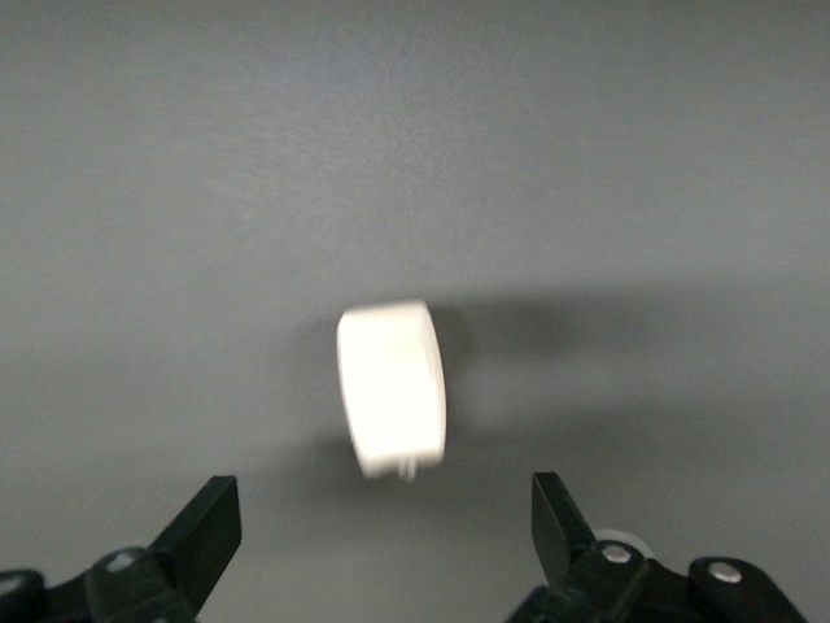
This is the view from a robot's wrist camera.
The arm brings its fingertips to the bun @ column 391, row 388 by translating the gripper 0.000 metres to the right, 0.035 metres up and 0.020 metres forward.
